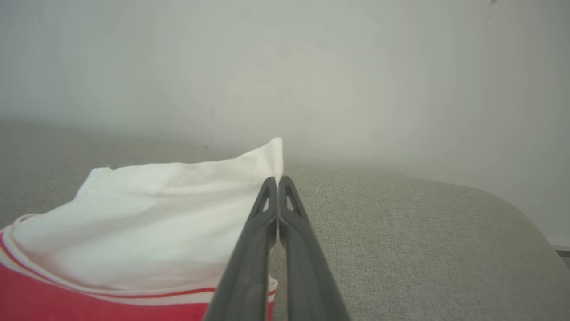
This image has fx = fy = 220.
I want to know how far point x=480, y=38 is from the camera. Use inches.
10.7
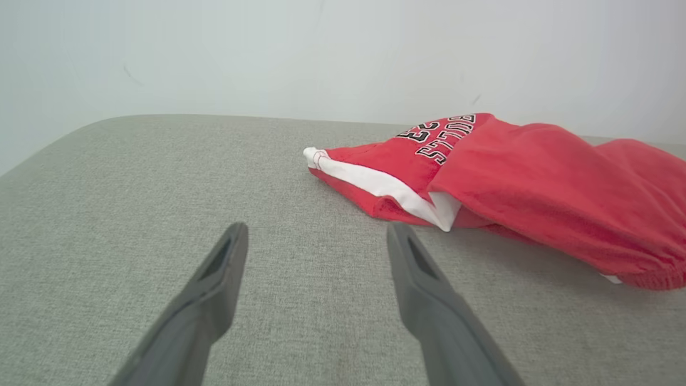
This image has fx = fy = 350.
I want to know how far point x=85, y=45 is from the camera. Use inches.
20.6
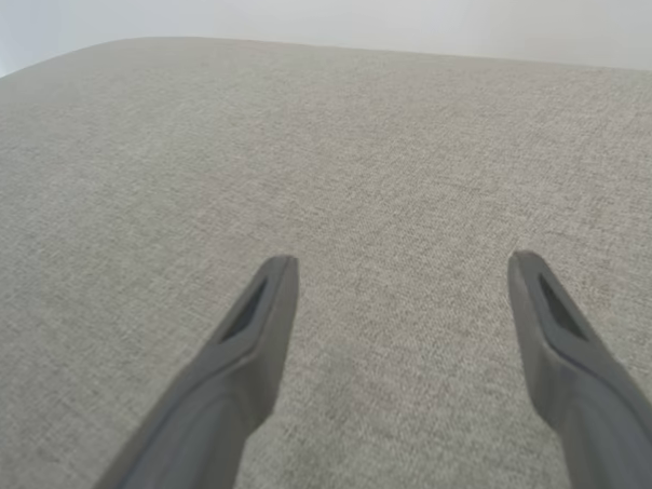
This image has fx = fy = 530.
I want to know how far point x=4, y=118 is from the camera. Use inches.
14.5
